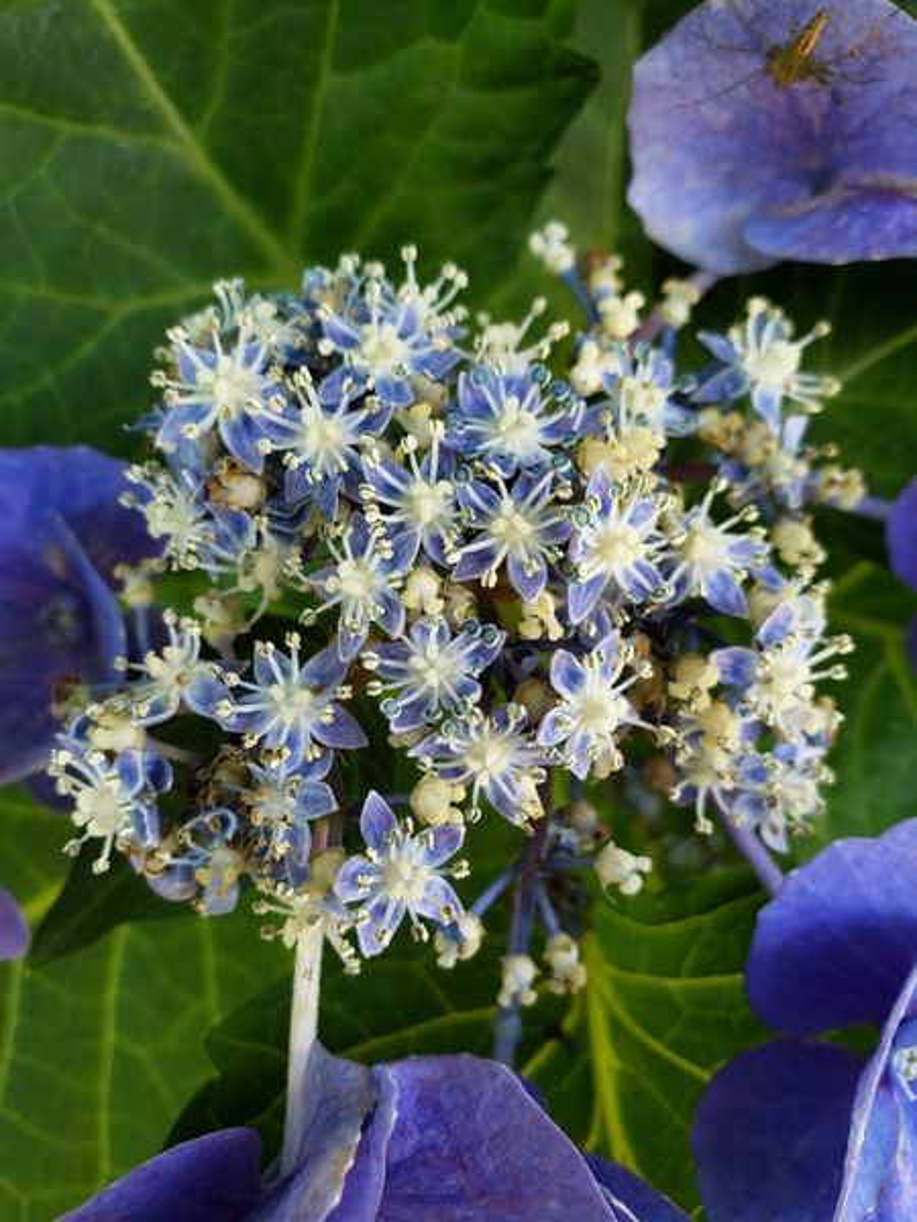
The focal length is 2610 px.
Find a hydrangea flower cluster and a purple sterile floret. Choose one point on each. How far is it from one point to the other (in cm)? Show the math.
Hydrangea flower cluster: pixel (461, 599), depth ~ 17.8 cm
Purple sterile floret: pixel (392, 1155), depth ~ 18.0 cm
Difference in the image plane ~ 3.9 cm
Depth difference = 18.0 - 17.8 = 0.2 cm
Distance = sqrt(difference in the image plane**2 + depth difference**2) = sqrt(3.9**2 + 0.2**2) = 3.9 cm
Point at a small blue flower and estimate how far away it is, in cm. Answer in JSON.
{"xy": [398, 876], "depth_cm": 17.6}
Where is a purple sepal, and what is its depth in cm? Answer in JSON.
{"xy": [461, 1141], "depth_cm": 17.9}
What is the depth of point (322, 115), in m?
0.22
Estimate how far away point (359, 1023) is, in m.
0.21
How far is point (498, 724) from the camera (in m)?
0.18
